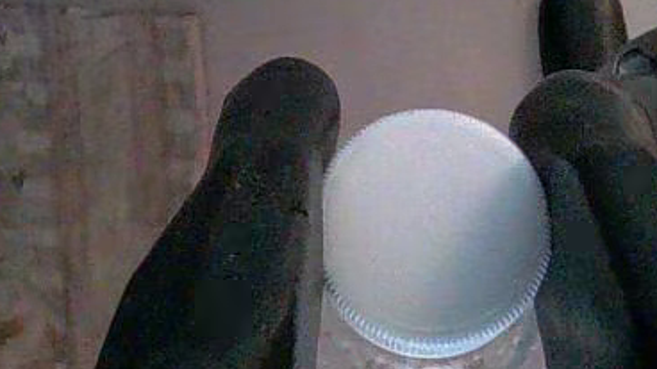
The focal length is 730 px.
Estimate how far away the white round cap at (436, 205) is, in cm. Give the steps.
Real span ~ 2.9 cm
Edges: (436, 111), (436, 357)
Span in the image = 357 - 111 = 246 px
Distance from the camera = focal length * real span / span in the image = 730 * 2.9 / 246 = 8.6 cm
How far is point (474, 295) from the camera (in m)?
0.08
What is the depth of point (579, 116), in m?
0.09
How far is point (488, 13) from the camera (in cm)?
62.7
